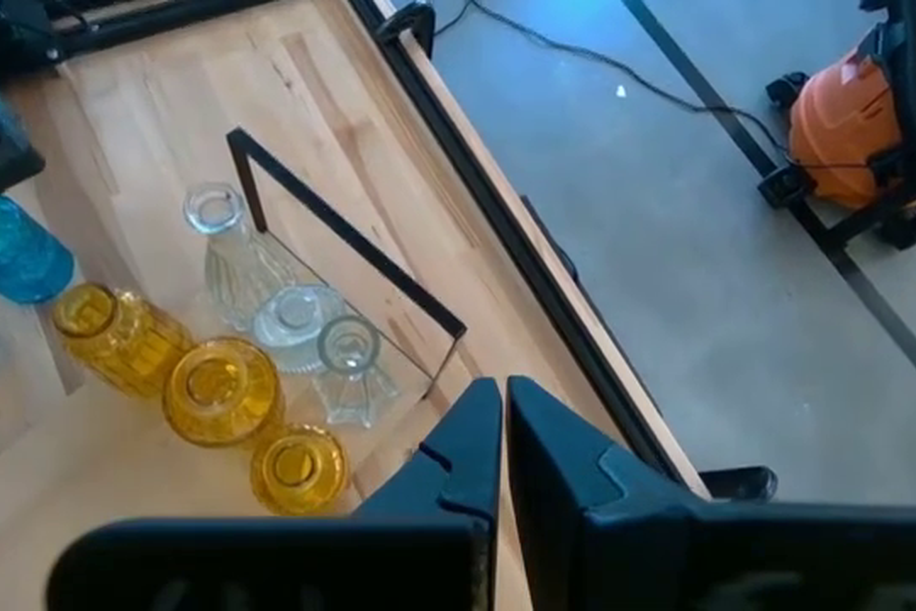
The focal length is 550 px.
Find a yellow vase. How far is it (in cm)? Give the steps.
Position in the image: (124, 338)
Edge pixels: (62, 297), (170, 369)
Span in pixels = sqrt((170 - 62)^2 + (369 - 297)^2) = 130 px
True span ≈ 7.5 cm
Distance from the camera = focal length * true span / span in pixels = 550 * 7.5 / 130 = 31.7 cm
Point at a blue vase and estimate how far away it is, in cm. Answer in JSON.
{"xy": [0, 248], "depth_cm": 40.7}
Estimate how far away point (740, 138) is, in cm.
179.9
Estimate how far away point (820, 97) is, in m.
1.57
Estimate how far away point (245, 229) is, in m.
0.35
